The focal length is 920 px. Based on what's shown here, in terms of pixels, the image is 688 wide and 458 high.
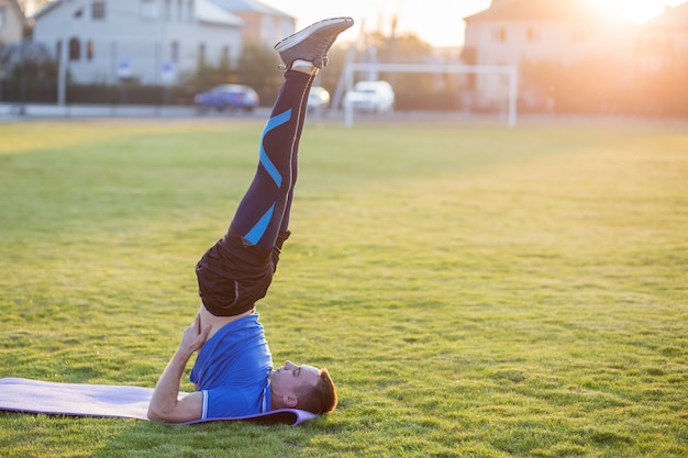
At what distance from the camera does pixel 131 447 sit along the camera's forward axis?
408 centimetres

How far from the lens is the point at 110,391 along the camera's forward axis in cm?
485

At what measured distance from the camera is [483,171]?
18.1 m

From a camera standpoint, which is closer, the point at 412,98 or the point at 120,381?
the point at 120,381

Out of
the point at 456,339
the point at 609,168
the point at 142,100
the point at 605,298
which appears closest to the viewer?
the point at 456,339

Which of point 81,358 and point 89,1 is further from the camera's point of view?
point 89,1

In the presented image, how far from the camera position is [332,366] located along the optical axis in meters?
5.42

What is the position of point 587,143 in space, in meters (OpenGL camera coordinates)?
(6.95, 2.45, -26.17)

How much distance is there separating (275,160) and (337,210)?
26.2 feet

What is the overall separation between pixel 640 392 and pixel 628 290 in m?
2.81

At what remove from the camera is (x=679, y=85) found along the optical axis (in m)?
35.9

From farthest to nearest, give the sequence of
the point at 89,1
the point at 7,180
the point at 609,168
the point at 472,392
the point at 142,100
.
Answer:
the point at 89,1, the point at 142,100, the point at 609,168, the point at 7,180, the point at 472,392

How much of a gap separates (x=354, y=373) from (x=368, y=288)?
2.48 metres

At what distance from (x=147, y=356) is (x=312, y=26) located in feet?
7.41

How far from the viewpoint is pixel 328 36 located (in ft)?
16.0

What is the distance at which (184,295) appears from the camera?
7344 mm

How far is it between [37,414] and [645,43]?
107 ft

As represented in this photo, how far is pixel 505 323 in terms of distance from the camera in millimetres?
6492

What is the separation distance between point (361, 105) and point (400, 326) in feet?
130

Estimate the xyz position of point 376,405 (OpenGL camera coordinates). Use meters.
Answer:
(0.17, -0.91, -4.70)

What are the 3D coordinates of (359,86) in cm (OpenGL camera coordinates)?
(79, 705, -4522)

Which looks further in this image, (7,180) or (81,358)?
(7,180)

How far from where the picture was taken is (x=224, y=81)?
47938 mm
